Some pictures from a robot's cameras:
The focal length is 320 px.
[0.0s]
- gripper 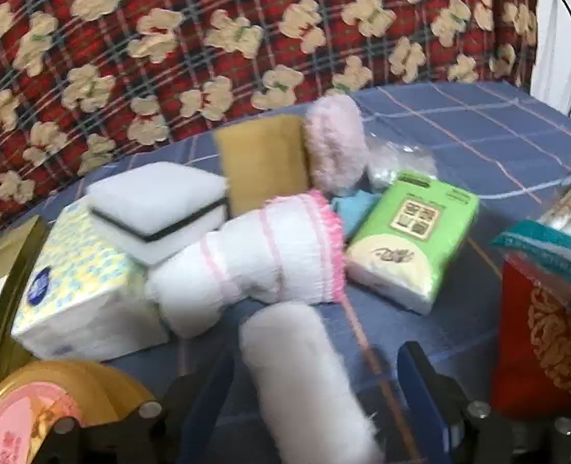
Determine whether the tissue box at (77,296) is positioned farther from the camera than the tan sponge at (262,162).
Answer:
No.
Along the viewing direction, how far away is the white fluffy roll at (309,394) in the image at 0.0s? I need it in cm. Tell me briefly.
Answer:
Maybe 10 cm.
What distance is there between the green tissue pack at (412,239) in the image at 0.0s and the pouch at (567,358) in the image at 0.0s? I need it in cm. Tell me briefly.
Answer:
Somewhere around 9 cm.
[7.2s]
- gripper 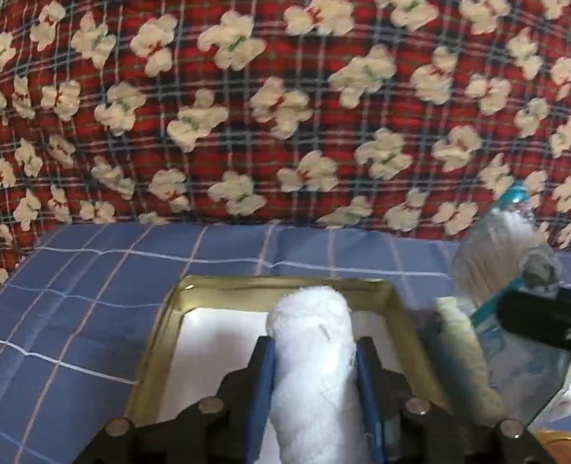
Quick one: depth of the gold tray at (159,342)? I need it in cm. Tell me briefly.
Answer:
Depth: 21 cm.
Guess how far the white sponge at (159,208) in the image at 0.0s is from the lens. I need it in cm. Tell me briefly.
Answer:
It's about 13 cm away.
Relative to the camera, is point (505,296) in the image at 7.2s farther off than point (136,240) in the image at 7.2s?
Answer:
No.
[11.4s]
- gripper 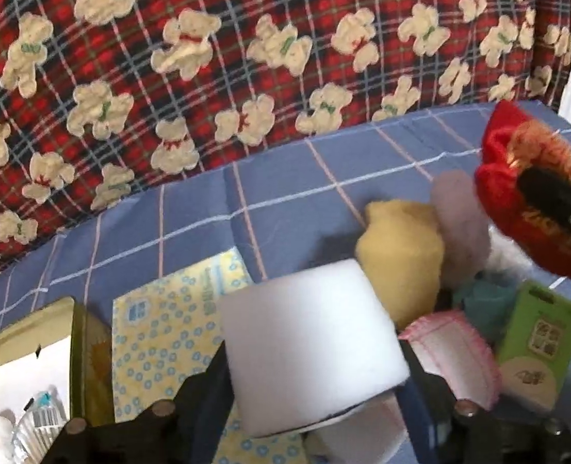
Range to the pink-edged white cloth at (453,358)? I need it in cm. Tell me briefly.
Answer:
Its depth is about 12 cm.
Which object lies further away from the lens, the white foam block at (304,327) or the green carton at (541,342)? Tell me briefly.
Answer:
The green carton is deeper.
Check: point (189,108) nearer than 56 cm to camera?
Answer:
Yes.
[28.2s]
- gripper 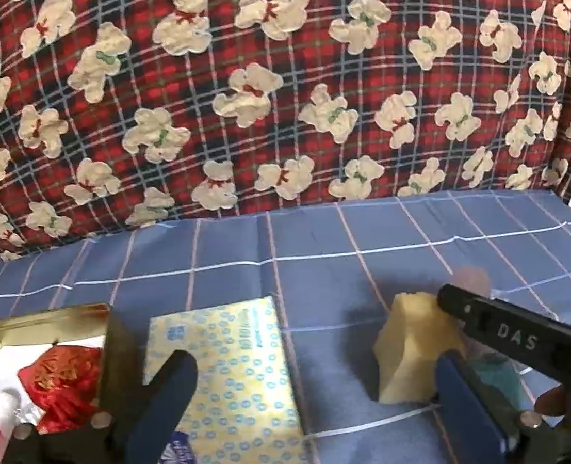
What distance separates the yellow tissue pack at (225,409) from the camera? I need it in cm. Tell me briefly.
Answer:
Looks like 14 cm.
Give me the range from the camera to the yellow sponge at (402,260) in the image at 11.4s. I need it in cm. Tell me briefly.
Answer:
Maybe 14 cm.
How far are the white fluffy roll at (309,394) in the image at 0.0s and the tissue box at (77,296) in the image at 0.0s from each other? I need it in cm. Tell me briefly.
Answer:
roughly 11 cm
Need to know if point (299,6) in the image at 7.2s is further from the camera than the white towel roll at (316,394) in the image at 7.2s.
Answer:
Yes.
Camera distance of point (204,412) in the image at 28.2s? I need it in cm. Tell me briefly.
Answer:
I'd say 14 cm.
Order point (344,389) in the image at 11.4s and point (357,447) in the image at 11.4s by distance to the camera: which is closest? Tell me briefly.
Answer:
It's point (344,389) in the image at 11.4s.
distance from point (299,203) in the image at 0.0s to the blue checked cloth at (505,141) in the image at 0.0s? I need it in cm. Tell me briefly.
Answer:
26 cm or so.
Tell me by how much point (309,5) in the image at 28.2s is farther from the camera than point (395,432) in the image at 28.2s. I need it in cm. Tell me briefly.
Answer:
Just about 9 cm.
